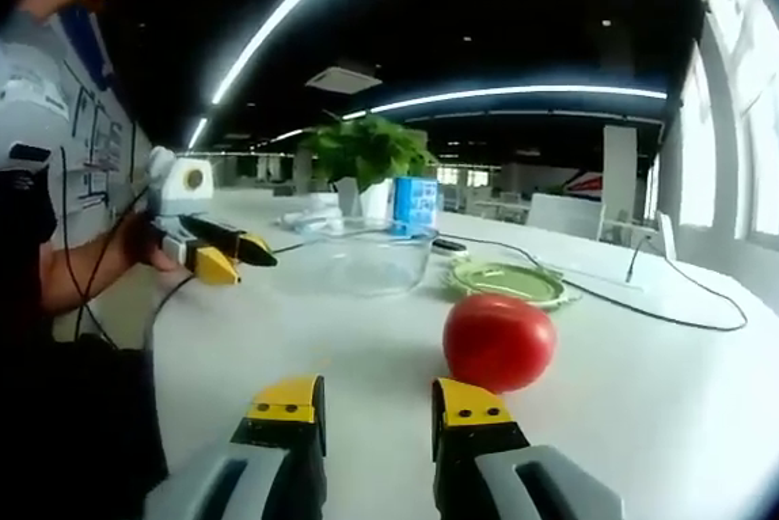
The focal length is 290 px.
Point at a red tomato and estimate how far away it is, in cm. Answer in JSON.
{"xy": [500, 338], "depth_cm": 13.7}
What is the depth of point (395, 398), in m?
0.149
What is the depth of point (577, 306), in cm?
29.1
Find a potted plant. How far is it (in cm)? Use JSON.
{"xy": [367, 151], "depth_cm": 70.6}
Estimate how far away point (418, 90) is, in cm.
427.7
